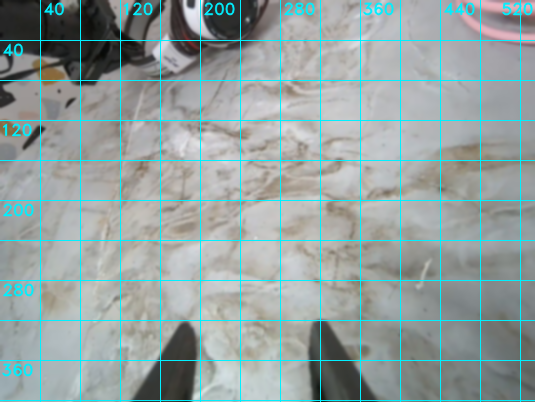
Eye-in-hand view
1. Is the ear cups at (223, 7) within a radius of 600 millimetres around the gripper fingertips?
Yes.
